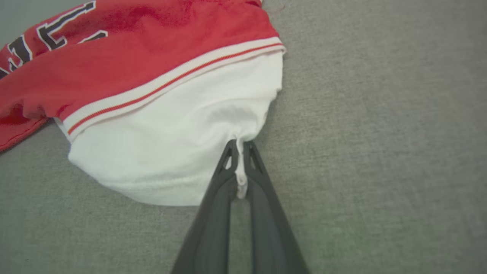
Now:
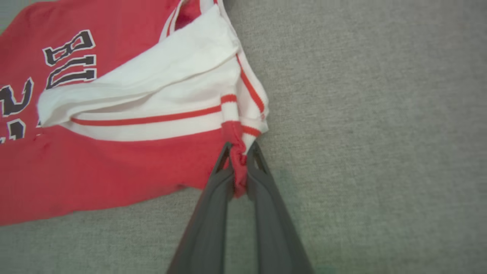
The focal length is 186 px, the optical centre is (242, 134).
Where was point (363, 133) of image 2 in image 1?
[349, 63]
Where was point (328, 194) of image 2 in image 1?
[322, 107]
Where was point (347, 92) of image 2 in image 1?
[334, 39]
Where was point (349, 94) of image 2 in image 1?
[336, 40]
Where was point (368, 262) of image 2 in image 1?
[361, 156]
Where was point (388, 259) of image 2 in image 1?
[379, 153]
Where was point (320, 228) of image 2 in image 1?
[316, 132]
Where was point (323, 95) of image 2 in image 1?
[316, 42]
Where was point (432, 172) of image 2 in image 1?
[410, 86]
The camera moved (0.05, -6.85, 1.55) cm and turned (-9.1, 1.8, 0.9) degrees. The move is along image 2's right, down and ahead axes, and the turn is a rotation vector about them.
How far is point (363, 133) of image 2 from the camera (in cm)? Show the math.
In image 1: (349, 63)
Lens distortion: small
With the camera's turn undone = (349, 63) rotated by (9.1, -1.8, -0.9) degrees = (348, 27)
Disparity in y = 27 - 133 = -106 px
Pixels from centre = 27 - 134 = -107 px
Depth = (focal length * move down - pixels from centre * move ahead) / disparity = (186 * (-6.85) - (-107) * 1.55) / (-106) = (-1274.1 - (-165.85)) / (-106) = -1108.25 / (-106) = 10.5 cm
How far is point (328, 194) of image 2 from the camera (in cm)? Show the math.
In image 1: (322, 107)
Lens distortion: small
With the camera's turn undone = (322, 107) rotated by (9.1, -1.8, -0.9) degrees = (317, 75)
Disparity in y = 75 - 194 = -119 px
Pixels from centre = 75 - 134 = -59 px
Depth = (focal length * move down - pixels from centre * move ahead) / disparity = (186 * (-6.85) - (-59) * 1.55) / (-119) = (-1274.1 - (-91.45)) / (-119) = -1182.65 / (-119) = 9.9 cm
